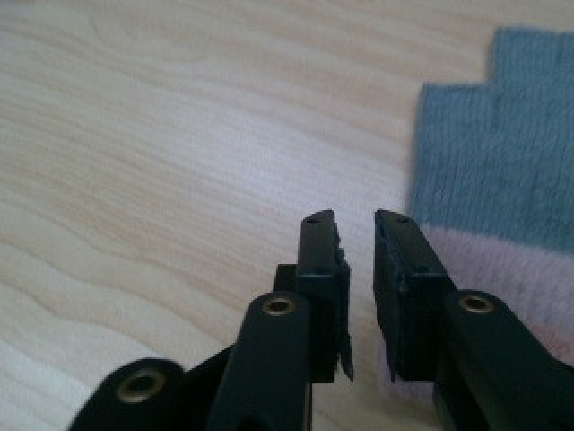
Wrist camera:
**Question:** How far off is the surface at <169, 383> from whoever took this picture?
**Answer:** 6.0cm.

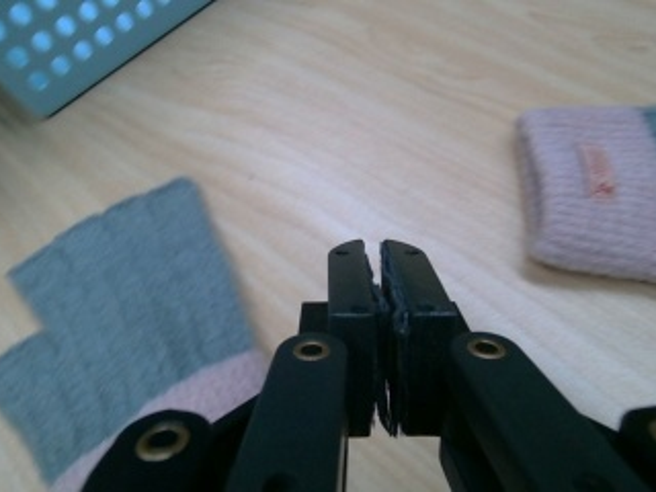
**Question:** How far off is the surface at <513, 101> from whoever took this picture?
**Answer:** 22.7cm.

